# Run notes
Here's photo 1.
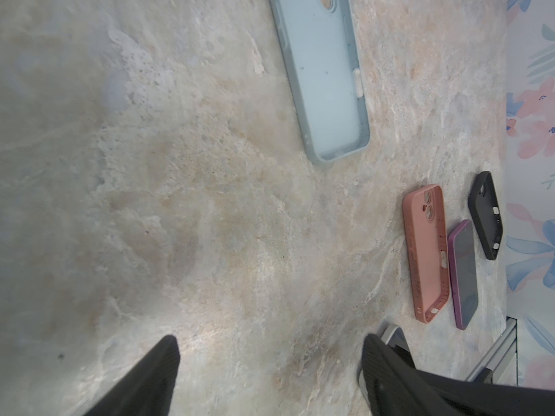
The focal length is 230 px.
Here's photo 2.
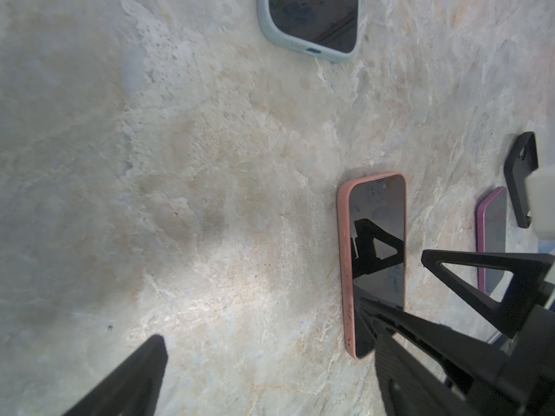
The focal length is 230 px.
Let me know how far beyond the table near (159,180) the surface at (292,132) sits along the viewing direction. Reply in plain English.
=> The surface at (292,132) is 3.9 centimetres farther back.
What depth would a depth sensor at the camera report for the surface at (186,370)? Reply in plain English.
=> The surface at (186,370) sits about 13.5 centimetres away.
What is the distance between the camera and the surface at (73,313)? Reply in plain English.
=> About 10.4 centimetres from the camera.
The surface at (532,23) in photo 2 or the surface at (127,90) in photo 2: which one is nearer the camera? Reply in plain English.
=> It's the surface at (127,90) in photo 2.
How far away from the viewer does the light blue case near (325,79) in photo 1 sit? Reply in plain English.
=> Maybe 19.5 centimetres.
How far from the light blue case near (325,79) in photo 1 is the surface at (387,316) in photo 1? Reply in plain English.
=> The distance is about 22.7 centimetres.
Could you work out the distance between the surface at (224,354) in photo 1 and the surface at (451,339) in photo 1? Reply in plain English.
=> It's about 36.4 centimetres.
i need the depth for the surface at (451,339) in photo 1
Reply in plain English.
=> Roughly 34.5 centimetres.
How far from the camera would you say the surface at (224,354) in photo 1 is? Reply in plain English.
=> The camera is 14.4 centimetres from the surface at (224,354) in photo 1.
